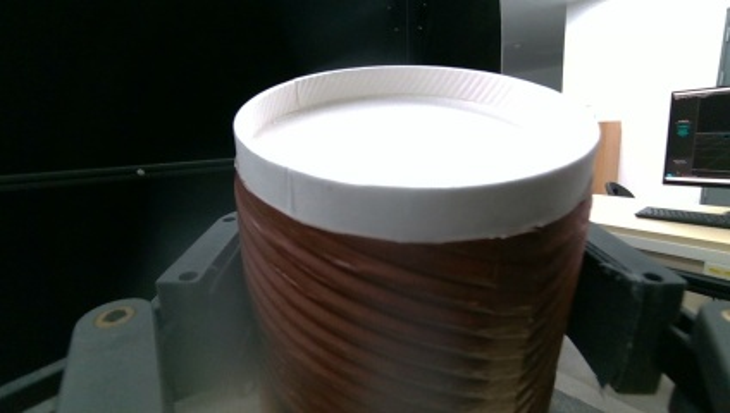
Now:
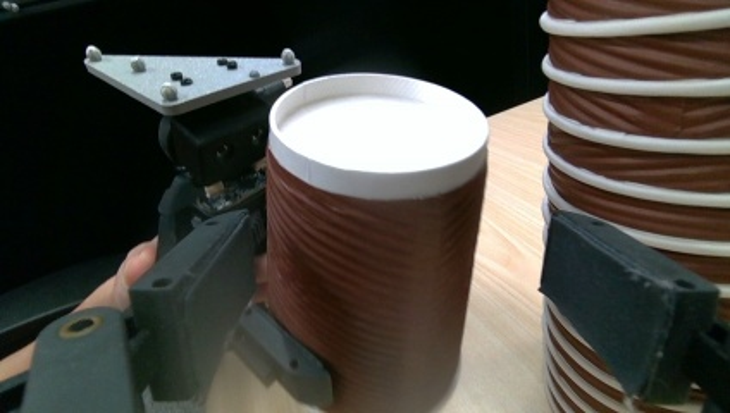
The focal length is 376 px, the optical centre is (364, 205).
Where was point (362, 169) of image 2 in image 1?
moved
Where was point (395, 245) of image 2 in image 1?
moved
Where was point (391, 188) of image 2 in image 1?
moved
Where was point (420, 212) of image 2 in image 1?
moved
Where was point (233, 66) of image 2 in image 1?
out of view
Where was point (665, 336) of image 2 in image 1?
on the gripper
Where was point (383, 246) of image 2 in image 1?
moved
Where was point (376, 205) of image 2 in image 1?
moved
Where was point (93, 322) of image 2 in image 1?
on the gripper
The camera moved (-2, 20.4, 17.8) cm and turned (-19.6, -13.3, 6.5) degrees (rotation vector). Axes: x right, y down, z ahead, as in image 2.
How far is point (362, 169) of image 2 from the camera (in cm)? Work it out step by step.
In image 1: it moved, so can't triangulate
Estimated depth ≈ 7.4 cm
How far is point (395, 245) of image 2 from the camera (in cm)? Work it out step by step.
In image 1: it moved, so can't triangulate
Estimated depth ≈ 7.9 cm
